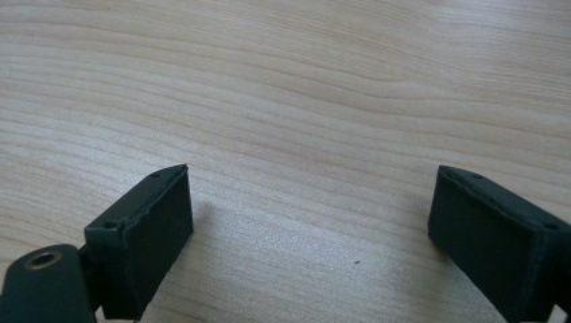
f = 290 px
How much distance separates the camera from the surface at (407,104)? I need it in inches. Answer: 5.0 inches from the camera.
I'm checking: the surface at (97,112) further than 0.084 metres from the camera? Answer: yes
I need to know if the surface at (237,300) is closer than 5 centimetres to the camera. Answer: no
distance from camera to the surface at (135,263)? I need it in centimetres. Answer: Roughly 6.0 centimetres from the viewpoint.
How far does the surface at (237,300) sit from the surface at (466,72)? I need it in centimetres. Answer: It comes to 13.9 centimetres.
